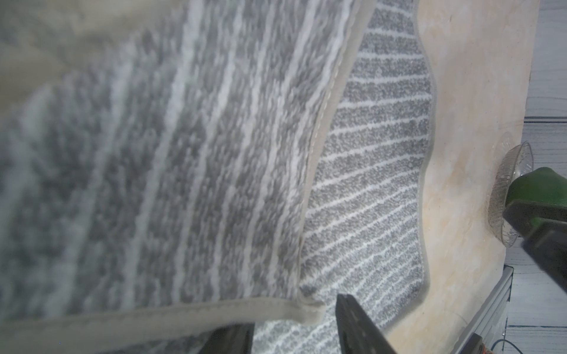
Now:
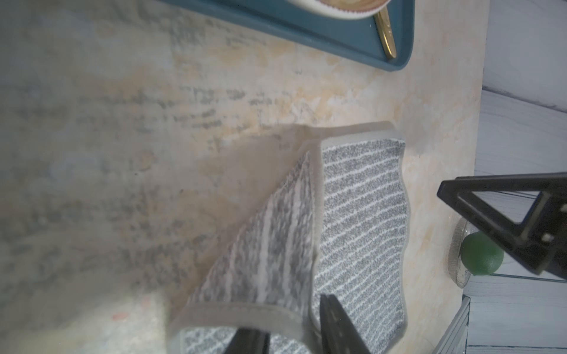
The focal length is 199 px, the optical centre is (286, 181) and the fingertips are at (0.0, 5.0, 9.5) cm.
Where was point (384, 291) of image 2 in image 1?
[392, 228]
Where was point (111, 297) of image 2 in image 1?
out of view
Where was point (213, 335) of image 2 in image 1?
out of view
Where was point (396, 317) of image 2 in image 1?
[411, 275]
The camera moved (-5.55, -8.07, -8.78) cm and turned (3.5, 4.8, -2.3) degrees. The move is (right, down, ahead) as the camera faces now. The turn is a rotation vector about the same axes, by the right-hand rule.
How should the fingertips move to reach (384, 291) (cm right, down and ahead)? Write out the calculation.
Match in image 1: (392, 228)
Lens distortion: small, but non-square pixels can throw off triangulation
Depth by eye ~ 23.2 cm
Right of the camera ~ 11.5 cm
Down from the camera ~ 12.0 cm
Offset = (right, down, depth) - fingertips = (11.5, 12.0, 23.2) - (0.0, 5.0, 9.5) = (11.5, 7.0, 13.7) cm
If I closed now, would that point be between the fingertips? no
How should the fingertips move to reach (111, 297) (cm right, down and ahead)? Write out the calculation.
Match in image 1: out of view, so can't triangulate
Depth by eye ~ 9.1 cm
Right of the camera ~ -8.1 cm
Down from the camera ~ 5.0 cm
Offset = (right, down, depth) - fingertips = (-8.1, 5.0, 9.1) - (0.0, 5.0, 9.5) = (-8.1, 0.0, -0.4) cm
If I closed now, would that point be between the fingertips? no
